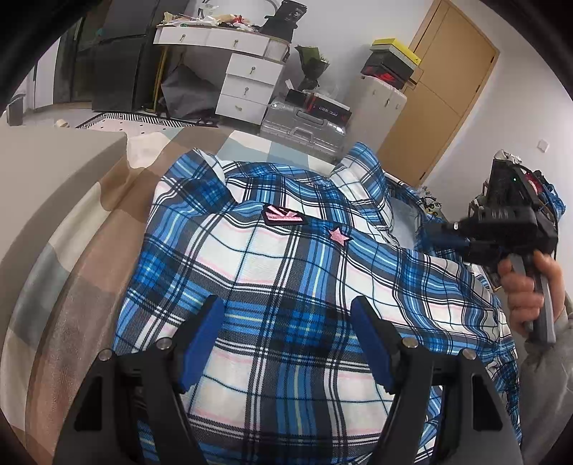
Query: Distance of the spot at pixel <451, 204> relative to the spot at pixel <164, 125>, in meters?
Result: 2.14 meters
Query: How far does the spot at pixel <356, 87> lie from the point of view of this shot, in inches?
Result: 42 inches
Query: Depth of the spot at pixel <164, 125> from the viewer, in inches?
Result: 42 inches
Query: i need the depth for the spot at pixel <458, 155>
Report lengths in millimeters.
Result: 1341 millimeters
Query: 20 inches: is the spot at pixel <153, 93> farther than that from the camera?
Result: yes
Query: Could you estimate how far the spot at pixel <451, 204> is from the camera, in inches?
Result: 54 inches
